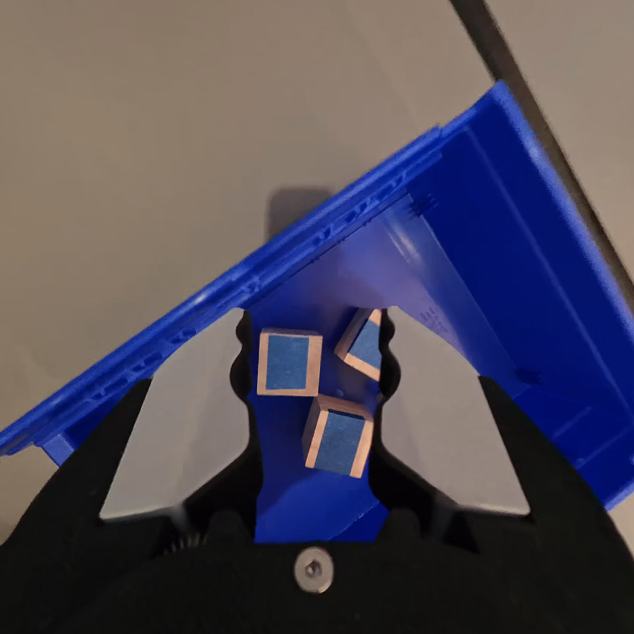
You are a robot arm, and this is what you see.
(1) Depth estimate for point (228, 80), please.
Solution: Point (228, 80) sits about 239 mm away.
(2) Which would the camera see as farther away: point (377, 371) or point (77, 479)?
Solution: Point (377, 371), it's more distant.
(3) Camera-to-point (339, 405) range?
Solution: About 238 mm.
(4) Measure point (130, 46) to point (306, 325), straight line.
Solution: 214 mm or so.
